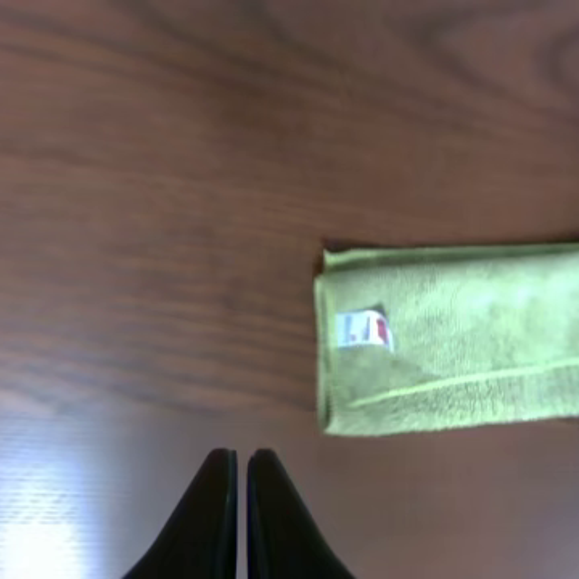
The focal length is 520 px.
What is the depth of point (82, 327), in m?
0.300
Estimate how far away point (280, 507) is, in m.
0.069
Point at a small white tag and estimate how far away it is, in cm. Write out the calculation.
Location: (361, 327)
Opposite edges: (336, 330), (390, 330)
Apparent span = 390 - 336 = 54 px
True span: about 3.5 cm
Distance = focal length * true span / apparent span = 520 * 3.5 / 54 = 33.7 cm
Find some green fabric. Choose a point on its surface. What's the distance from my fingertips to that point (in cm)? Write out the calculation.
Where the fingertips would meet: at (234, 475), depth: about 9.5 cm
Green fabric: at (573, 328), depth: about 35.7 cm
Forward = object depth - fingertip depth = 35.7 - 9.5 = 26.2 cm
Right of the fingertips: about 23.1 cm
Down from the fingertips: about -0.7 cm
Distance = sqrt(forward^2 + right^2 + down^2) = sqrt(26.2^2 + 23.1^2 + (-0.7)^2) = 34.9 cm
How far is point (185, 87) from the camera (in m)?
0.303
